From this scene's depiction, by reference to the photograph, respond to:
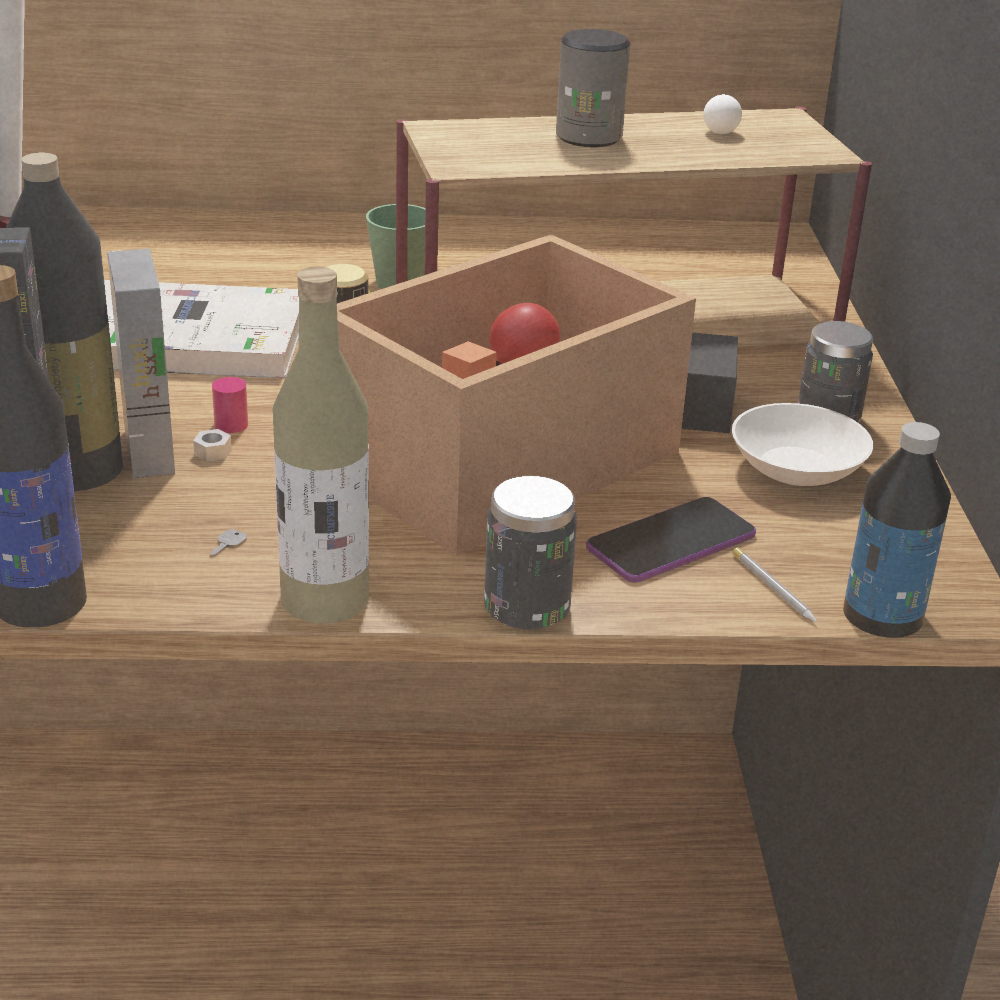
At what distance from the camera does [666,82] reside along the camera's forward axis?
2.034 meters

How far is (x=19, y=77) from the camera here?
56.86 inches

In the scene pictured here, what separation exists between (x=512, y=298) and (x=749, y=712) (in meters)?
1.098

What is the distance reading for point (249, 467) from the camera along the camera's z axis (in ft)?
5.035

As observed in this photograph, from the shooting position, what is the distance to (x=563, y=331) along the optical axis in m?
1.643

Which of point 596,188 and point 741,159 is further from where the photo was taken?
point 596,188

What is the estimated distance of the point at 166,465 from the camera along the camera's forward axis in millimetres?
1511

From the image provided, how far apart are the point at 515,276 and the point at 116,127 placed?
726 millimetres

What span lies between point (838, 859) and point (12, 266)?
1245 mm

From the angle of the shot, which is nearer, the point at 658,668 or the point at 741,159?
the point at 741,159

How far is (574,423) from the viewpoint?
57.26 inches

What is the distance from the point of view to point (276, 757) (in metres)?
2.523

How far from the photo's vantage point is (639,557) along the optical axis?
4.629 ft

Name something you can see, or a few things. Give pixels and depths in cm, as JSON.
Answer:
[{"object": "bottle", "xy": [72, 319], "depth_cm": 139.8}, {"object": "box", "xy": [141, 361], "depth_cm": 144.8}]

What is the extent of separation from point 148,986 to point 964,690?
3.951 feet

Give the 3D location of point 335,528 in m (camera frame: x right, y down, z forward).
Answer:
(-0.134, 0.023, 1.275)

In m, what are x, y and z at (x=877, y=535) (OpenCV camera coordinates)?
(0.311, 0.029, 1.295)

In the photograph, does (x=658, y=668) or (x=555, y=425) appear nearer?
(x=555, y=425)
